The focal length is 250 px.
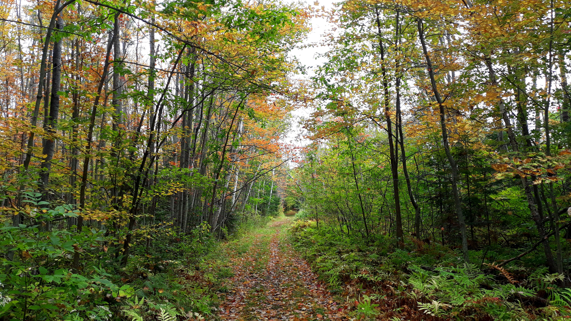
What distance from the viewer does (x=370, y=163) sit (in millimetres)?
11484

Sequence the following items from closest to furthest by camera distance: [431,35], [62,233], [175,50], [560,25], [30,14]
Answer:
[62,233] < [560,25] < [431,35] < [175,50] < [30,14]

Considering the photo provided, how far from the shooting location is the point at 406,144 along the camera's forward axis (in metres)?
10.1

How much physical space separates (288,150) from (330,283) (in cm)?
896

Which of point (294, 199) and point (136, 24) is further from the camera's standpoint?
point (294, 199)

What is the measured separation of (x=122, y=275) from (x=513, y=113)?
394 inches

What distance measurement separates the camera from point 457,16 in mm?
5723

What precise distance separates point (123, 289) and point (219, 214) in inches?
435

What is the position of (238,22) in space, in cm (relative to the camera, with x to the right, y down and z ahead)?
(-96, -279, 507)

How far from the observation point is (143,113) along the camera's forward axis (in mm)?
5641

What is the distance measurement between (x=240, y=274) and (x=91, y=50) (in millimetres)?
9015

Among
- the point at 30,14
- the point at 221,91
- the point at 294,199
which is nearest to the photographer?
the point at 221,91

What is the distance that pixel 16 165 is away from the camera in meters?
4.45

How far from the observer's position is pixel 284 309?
530cm

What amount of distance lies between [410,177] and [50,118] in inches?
334

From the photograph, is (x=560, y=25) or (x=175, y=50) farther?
(x=175, y=50)

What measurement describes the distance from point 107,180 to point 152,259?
91.6 inches

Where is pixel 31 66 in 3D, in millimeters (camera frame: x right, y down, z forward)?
(-7415, -2760, 7348)

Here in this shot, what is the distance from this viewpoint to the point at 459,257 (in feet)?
19.5

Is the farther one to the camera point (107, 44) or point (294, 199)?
point (294, 199)

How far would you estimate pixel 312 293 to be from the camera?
6211 mm

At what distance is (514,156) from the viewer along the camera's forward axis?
4.09 metres

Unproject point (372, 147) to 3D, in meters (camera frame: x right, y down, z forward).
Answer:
(3.30, -0.49, 9.48)
